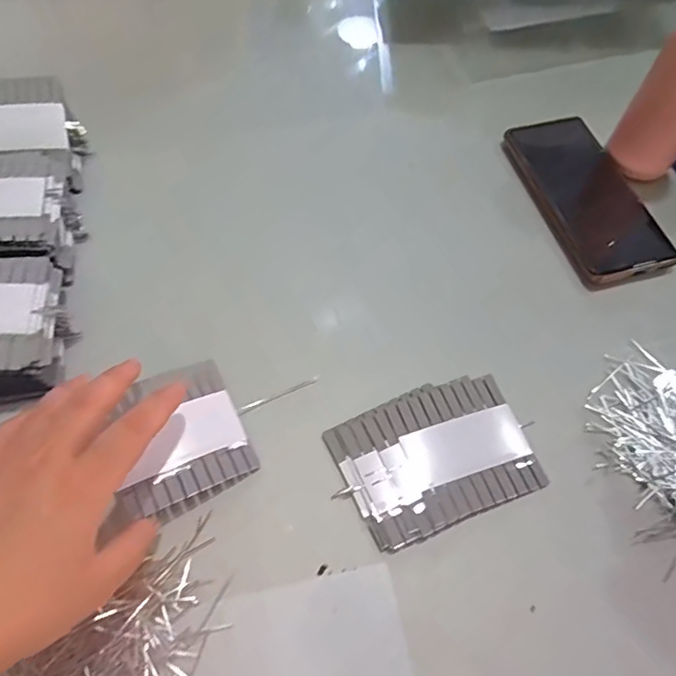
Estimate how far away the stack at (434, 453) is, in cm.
33.6
